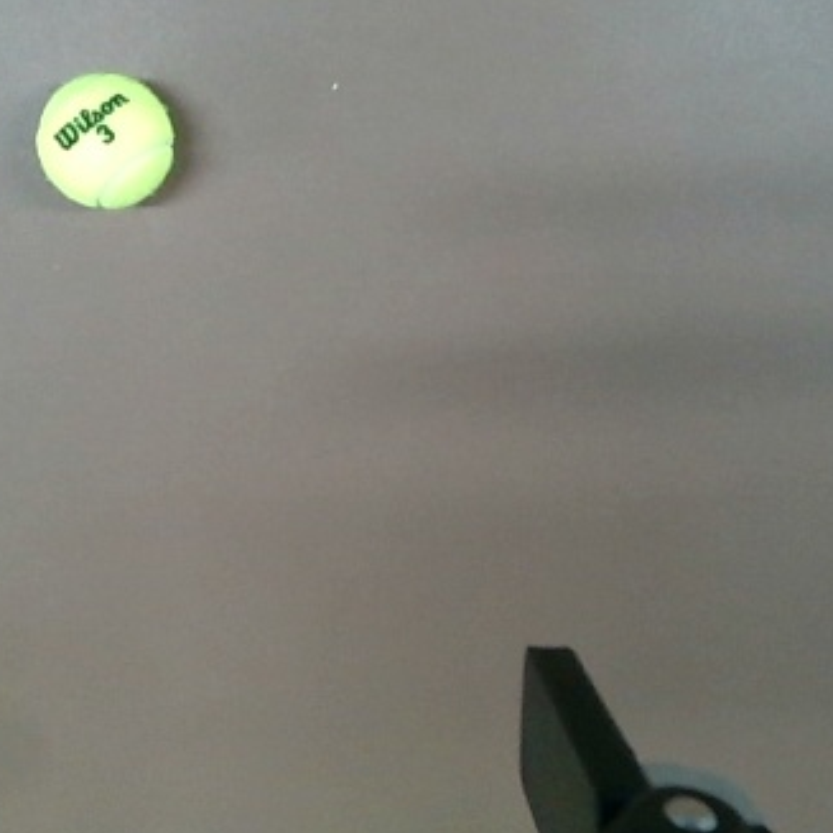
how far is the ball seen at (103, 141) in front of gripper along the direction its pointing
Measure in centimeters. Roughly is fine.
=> approximately 33 cm
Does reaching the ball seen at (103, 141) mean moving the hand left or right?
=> left
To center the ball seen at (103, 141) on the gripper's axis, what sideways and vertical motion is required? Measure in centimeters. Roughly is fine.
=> 8 cm to the left, then 13 cm up
